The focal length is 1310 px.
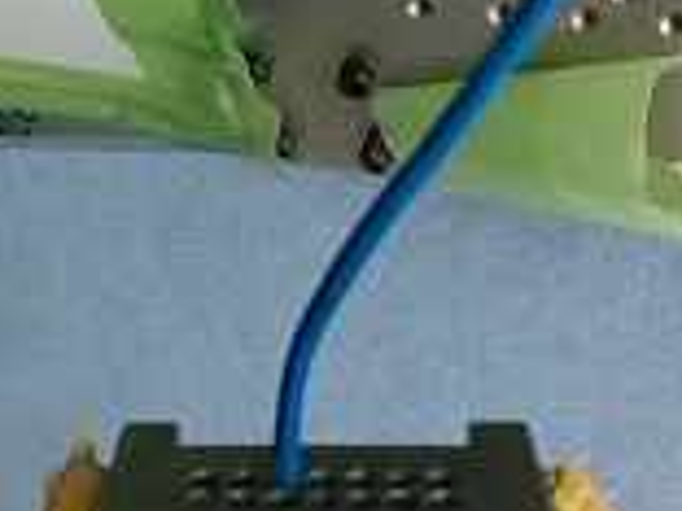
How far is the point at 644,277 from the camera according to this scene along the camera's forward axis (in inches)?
16.42

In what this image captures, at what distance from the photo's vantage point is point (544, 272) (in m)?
0.424

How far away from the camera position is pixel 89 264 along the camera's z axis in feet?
1.504

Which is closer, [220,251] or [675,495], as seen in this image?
[220,251]

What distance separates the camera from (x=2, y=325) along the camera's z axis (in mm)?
490

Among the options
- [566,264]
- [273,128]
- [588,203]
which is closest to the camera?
[588,203]

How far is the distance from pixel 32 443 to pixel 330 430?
13.1 centimetres

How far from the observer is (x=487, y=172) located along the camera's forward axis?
1.199 ft

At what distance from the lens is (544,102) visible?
34.0cm

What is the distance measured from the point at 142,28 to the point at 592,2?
129 mm

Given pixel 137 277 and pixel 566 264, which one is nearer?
pixel 566 264

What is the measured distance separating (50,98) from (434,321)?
0.481 ft

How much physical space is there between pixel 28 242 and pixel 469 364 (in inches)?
6.32

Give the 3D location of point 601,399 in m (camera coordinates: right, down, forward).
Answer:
(0.091, 0.051, 0.463)

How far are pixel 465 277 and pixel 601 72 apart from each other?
116 mm

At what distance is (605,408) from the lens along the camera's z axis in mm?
467

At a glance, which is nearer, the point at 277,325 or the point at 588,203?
the point at 588,203

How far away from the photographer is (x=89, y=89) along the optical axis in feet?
1.345

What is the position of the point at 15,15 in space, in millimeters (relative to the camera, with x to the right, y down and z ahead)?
(-95, -70, 387)

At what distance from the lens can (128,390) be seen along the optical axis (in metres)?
0.500

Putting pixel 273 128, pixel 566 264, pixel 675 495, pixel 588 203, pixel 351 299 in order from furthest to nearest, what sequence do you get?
pixel 675 495 > pixel 351 299 > pixel 566 264 > pixel 273 128 > pixel 588 203

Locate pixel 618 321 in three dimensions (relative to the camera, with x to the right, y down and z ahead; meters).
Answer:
(0.091, 0.022, 0.435)

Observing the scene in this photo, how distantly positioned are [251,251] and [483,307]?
0.080m
